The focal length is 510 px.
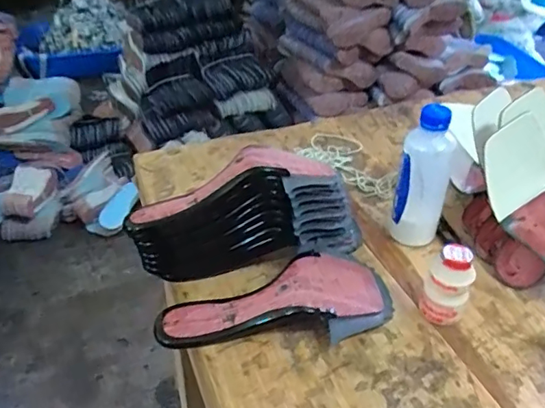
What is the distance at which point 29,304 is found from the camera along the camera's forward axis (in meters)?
1.394

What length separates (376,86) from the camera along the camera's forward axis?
2.049 meters

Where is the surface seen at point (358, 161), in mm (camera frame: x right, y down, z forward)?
(133, -67, 799)

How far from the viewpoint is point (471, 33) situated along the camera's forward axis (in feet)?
8.202

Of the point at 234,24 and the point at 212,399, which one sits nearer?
the point at 212,399

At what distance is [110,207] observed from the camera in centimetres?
162.3

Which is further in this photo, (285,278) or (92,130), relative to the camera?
(92,130)

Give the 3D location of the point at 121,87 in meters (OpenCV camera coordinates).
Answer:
(-0.599, -0.464, 2.040)

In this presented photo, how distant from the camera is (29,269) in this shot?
149.1 centimetres

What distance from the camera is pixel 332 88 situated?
2.043 meters

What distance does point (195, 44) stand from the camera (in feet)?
6.365

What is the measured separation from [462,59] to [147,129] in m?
1.308

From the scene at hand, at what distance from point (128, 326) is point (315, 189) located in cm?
95.2

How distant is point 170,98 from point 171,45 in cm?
20.5

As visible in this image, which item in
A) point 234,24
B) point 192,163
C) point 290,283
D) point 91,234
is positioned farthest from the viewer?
point 234,24

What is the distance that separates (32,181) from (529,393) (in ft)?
5.202

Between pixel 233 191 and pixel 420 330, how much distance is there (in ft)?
0.807

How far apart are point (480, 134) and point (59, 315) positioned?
3.814 ft

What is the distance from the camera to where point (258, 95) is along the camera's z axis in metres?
1.945

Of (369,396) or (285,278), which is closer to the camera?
(369,396)

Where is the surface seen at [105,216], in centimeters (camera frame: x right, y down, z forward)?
(-52.6, 4.0, 161.4)

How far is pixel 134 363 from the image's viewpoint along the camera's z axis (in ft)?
4.174

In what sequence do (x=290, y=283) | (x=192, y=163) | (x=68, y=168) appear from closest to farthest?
(x=290, y=283)
(x=192, y=163)
(x=68, y=168)
